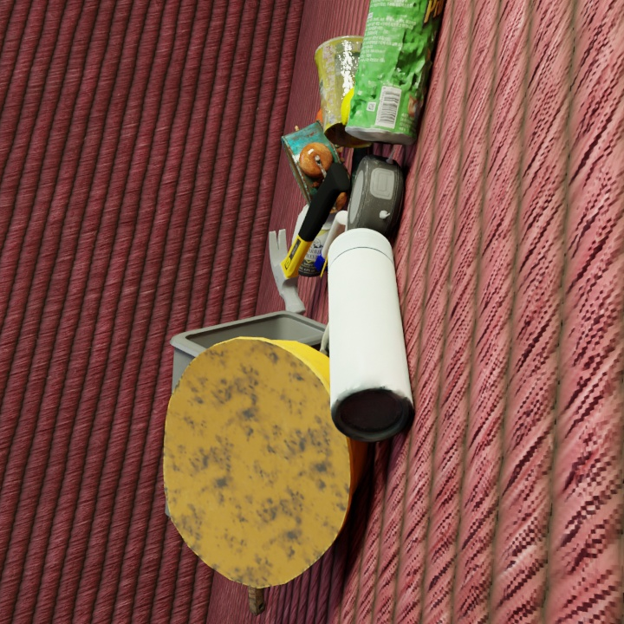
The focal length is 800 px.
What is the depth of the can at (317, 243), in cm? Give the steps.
Edges: (331, 210), (314, 276)
True span across the line of sight ≈ 10.5 cm
Span in the image = sqrt((331 - 314)^2 + (276 - 210)^2) = 68 px
Distance from the camera = focal length * true span / span in the image = 800 * 10.5 / 68 = 123.5 cm
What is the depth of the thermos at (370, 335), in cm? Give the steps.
Edges: (349, 230), (377, 441)
True span across the line of sight ≈ 19.0 cm
Span in the image = sqrt((377 - 349)^2 + (441 - 230)^2) = 213 px
Distance from the camera = focal length * true span / span in the image = 800 * 19.0 / 213 = 71.4 cm
